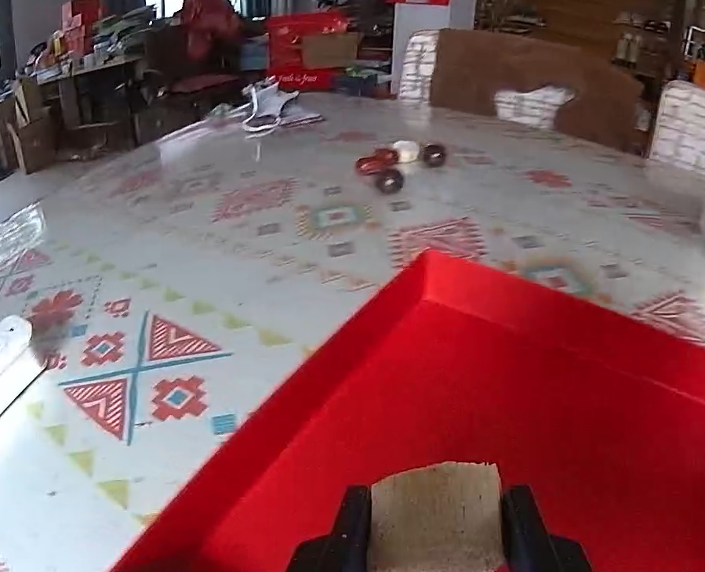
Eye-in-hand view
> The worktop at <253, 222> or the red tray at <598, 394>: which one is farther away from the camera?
worktop
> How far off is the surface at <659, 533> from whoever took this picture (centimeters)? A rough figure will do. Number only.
15
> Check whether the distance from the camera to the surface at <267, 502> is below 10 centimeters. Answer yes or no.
no
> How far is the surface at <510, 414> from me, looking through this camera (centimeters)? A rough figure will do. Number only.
21
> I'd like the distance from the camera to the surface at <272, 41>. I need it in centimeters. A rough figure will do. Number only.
255
